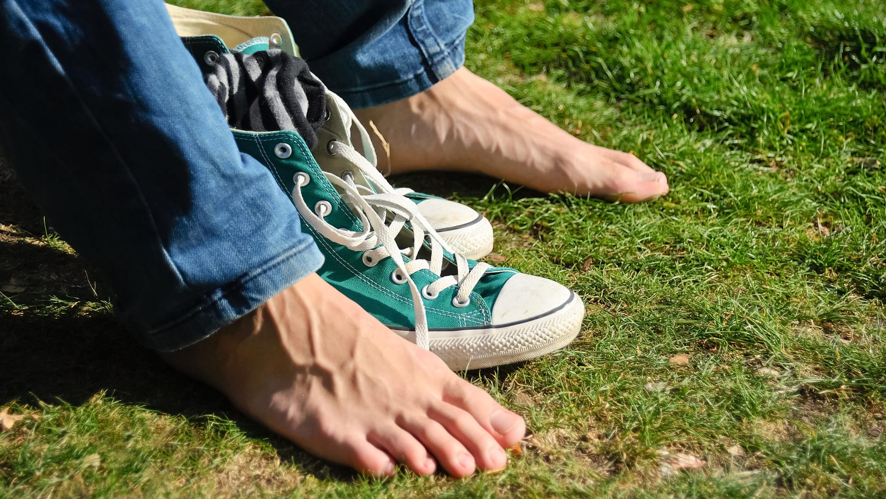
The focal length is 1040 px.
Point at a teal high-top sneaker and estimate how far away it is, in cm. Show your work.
Location: (414, 263)
Edge pixels: (233, 132), (544, 353)
Apparent size = √((544 − 233)² + (353 − 132)²) = 382 px
Physical size ≈ 26.0 cm
Depth = focal length × physical size / apparent size = 1040 × 26.0 / 382 = 70.8 cm
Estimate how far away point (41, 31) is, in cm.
55.5
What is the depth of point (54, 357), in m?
0.704
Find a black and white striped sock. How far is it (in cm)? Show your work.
Location: (268, 93)
Edge pixels: (210, 73), (325, 113)
Apparent size = √((325 − 210)² + (113 − 73)²) = 122 px
Physical size ≈ 8.3 cm
Depth = focal length × physical size / apparent size = 1040 × 8.3 / 122 = 70.8 cm
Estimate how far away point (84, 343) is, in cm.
72.1
